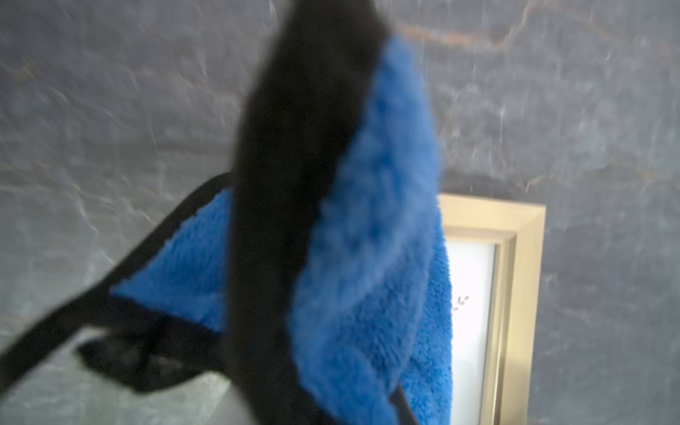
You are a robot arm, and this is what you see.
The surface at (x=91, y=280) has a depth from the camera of 0.12 m.
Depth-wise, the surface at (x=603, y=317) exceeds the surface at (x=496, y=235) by 0.05 m.
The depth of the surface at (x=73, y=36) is 0.11 m.
